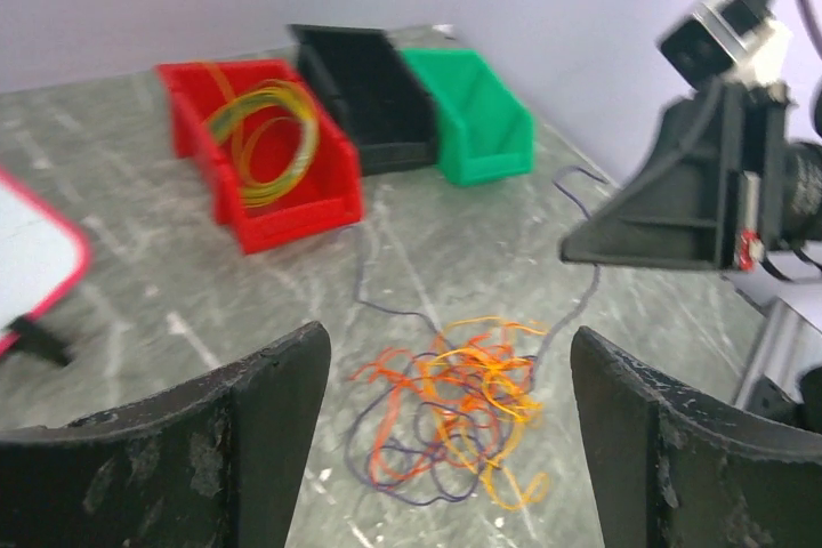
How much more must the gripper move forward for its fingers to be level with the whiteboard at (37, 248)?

I'd say 12.9 centimetres.

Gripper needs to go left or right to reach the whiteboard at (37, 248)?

My answer: left.

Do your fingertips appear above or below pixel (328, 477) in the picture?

The fingertips appear above pixel (328, 477) in the picture.

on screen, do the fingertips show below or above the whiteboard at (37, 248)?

In the image, the fingertips are below the whiteboard at (37, 248).

